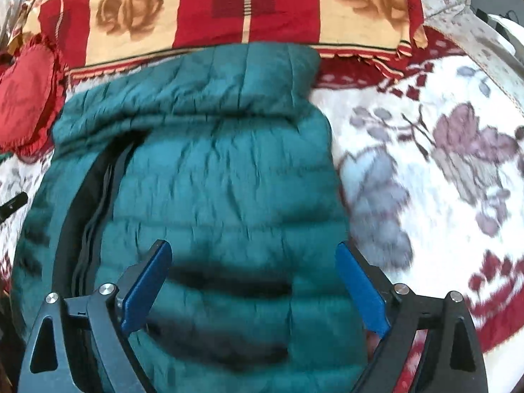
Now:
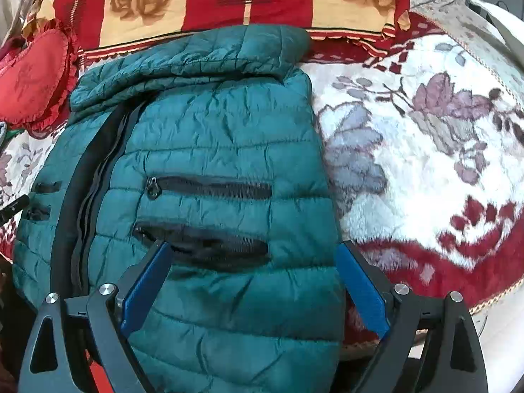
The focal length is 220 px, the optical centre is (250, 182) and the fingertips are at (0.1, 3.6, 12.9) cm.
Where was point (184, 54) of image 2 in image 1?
[175, 87]
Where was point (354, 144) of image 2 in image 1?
[379, 207]
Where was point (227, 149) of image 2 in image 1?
[235, 231]
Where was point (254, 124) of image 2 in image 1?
[266, 195]
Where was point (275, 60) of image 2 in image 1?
[287, 97]
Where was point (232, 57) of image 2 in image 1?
[233, 94]
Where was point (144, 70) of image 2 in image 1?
[127, 108]
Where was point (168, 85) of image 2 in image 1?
[157, 124]
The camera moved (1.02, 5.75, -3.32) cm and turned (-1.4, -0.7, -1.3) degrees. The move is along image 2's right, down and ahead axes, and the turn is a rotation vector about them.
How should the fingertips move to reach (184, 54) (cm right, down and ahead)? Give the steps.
Same point in image 1: (175, 87)
Lens distortion: too large to triangulate
Depth ≈ 24.0 cm
Right of the camera ≈ -8.5 cm
Down from the camera ≈ -16.6 cm
From the fingertips = (right, down, depth) − fingertips = (-8.5, -16.6, 24.0) − (0.1, 3.6, 12.9) = (-8.6, -20.2, 11.1) cm
Between the fingers? no
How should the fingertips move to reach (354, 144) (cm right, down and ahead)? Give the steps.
Same point in image 1: (379, 207)
Lens distortion: too large to triangulate
Depth ≈ 19.6 cm
Right of the camera ≈ 10.2 cm
Down from the camera ≈ -3.8 cm
From the fingertips = (right, down, depth) − fingertips = (10.2, -3.8, 19.6) − (0.1, 3.6, 12.9) = (10.1, -7.4, 6.7) cm
Between the fingers? no
